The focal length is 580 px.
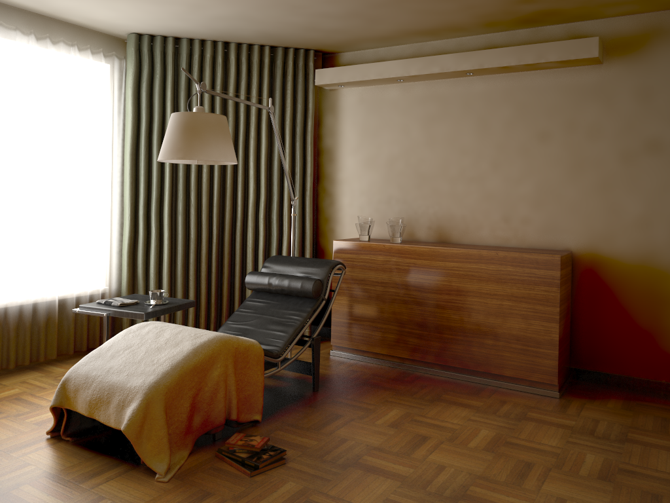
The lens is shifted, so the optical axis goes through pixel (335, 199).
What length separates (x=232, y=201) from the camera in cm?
477

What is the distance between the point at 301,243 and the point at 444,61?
186cm

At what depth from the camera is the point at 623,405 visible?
138 inches

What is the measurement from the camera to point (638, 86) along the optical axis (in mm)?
3790

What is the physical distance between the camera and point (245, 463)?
259cm

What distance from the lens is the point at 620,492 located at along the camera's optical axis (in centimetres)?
245

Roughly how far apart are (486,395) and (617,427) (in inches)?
29.9

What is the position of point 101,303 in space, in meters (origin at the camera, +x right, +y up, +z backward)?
(-1.49, -0.66, -3.68)

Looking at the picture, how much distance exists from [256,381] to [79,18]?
2881mm

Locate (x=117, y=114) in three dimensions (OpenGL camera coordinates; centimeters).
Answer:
(-171, 66, -454)

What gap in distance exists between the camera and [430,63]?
14.1ft

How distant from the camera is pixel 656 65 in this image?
374 cm

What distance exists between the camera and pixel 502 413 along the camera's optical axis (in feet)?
11.0

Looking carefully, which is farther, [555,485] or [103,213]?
[103,213]

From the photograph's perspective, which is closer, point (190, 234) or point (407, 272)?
point (407, 272)

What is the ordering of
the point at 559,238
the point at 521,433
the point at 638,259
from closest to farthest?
the point at 521,433
the point at 638,259
the point at 559,238

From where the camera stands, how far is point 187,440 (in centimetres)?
272

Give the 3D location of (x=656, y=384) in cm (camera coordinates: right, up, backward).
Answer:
(207, -119, -372)

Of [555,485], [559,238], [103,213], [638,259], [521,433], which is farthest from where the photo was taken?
[103,213]

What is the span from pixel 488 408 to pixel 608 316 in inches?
44.3

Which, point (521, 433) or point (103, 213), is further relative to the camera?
point (103, 213)

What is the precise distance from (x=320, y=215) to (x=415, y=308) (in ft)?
4.40

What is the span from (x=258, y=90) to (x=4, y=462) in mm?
3137
